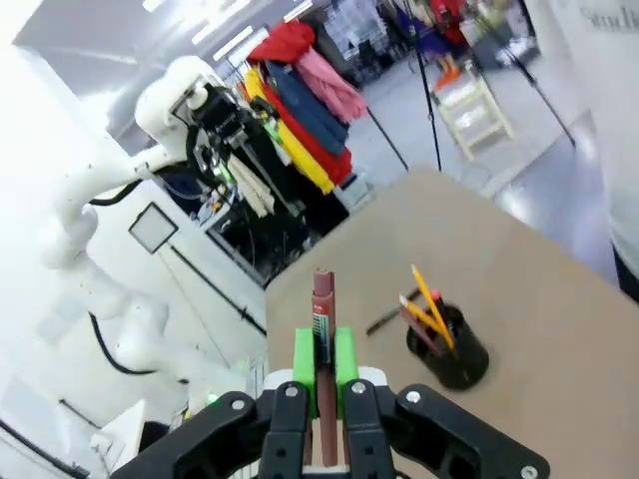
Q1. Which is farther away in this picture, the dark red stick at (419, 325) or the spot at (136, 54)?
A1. spot at (136, 54)

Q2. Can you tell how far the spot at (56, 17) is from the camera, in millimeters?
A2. 2510

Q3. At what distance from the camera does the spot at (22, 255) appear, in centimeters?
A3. 120.7

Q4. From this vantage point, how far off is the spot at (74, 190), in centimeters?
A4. 65.4

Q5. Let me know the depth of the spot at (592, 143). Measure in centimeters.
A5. 180.6

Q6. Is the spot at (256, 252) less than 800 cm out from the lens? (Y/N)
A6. Y

